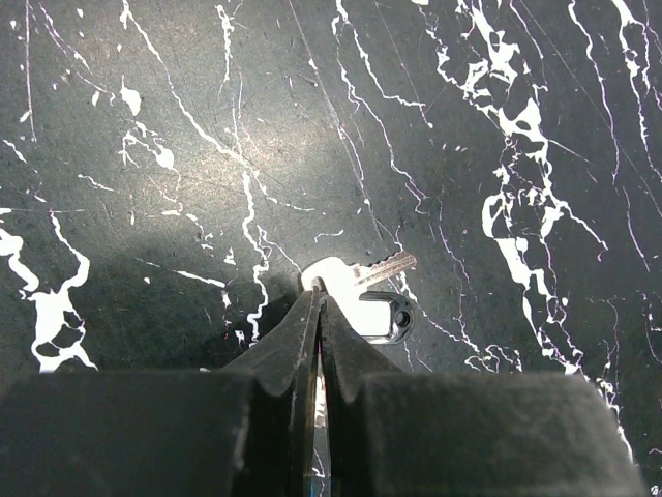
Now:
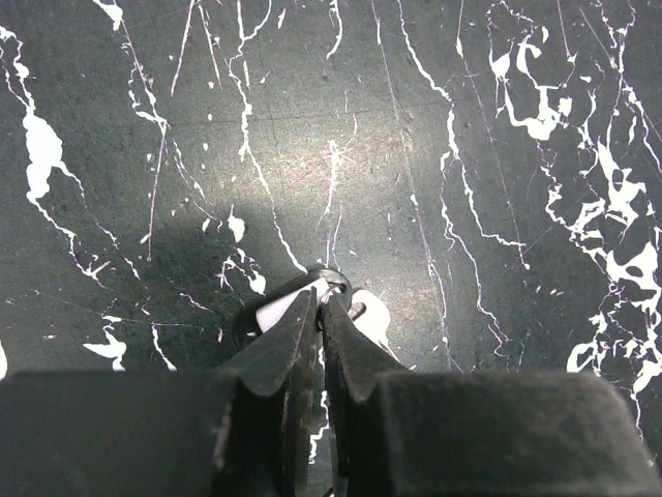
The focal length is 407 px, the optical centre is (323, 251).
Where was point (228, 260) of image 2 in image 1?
[127, 135]
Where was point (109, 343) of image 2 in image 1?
[0, 238]
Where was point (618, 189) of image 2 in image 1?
[496, 50]
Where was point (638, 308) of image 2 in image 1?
[532, 159]
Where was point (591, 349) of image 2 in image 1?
[500, 200]
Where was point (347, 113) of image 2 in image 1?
out of view
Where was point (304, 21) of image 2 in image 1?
out of view
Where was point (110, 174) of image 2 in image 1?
out of view
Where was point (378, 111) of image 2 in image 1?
out of view
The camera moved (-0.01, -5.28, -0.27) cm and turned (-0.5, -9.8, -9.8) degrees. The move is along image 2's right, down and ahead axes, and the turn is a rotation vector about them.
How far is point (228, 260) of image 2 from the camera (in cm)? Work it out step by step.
Match in image 1: (127, 135)
Lens distortion: small
With the camera's turn undone = (127, 135) rotated by (0.5, 9.8, 9.8) degrees = (227, 114)
Disparity in y = 114 - 260 = -146 px
Pixels from centre = 114 - 251 = -137 px
Depth = (focal length * move down - pixels from centre * move ahead) / disparity = (407 * (-5.28) - (-137) * (-0.27)) / (-146) = (-2148.96 - 36.99) / (-146) = -2185.95 / (-146) = 15.0 cm
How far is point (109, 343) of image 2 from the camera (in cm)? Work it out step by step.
Match in image 1: (0, 238)
Lens distortion: small
With the camera's turn undone = (0, 238) rotated by (0.5, 9.8, 9.8) degrees = (106, 193)
Disparity in y = 193 - 343 = -150 px
Pixels from centre = 193 - 251 = -58 px
Depth = (focal length * move down - pixels from centre * move ahead) / disparity = (407 * (-5.28) - (-58) * (-0.27)) / (-150) = (-2148.96 - 15.66) / (-150) = -2164.62 / (-150) = 14.4 cm
